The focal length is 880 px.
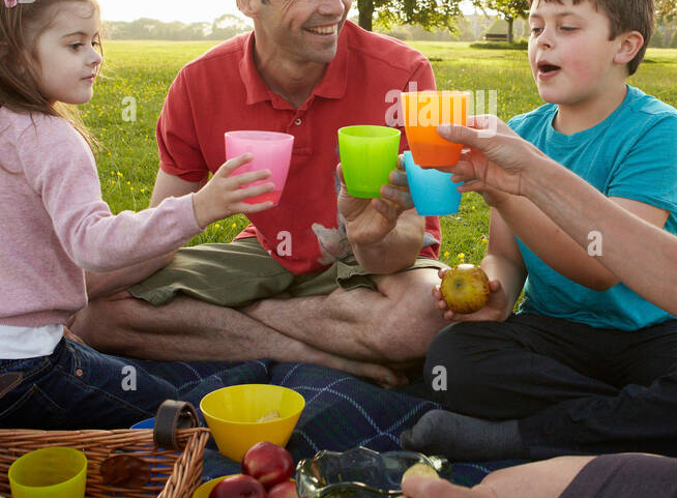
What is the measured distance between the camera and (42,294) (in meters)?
3.24

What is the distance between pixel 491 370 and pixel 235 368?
1264 millimetres

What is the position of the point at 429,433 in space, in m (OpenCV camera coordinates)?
(0.34, 0.67, 3.29)

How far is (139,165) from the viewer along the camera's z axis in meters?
8.98

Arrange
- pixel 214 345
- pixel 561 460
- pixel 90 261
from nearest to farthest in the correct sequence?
1. pixel 561 460
2. pixel 90 261
3. pixel 214 345

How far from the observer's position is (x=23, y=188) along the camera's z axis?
126 inches

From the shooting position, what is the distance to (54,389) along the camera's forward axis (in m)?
3.30

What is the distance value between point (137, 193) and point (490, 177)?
552 cm

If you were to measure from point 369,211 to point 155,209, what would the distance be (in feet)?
3.11

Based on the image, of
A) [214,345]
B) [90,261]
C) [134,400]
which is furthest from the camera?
[214,345]

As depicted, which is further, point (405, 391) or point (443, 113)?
point (405, 391)

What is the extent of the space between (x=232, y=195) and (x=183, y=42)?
180 feet

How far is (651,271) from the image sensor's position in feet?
7.44

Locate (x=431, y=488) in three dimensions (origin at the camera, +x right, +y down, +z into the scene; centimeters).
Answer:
(20, 49, 189)

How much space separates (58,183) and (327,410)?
52.8 inches

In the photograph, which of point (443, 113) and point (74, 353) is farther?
point (74, 353)

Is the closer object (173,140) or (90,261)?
(90,261)

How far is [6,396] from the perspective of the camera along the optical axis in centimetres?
320

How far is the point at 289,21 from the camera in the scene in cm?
414

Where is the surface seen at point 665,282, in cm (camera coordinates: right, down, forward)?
(85, 9, 226)

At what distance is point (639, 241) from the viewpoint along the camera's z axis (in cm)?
227

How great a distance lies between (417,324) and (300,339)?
2.07ft

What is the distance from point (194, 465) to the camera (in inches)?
104
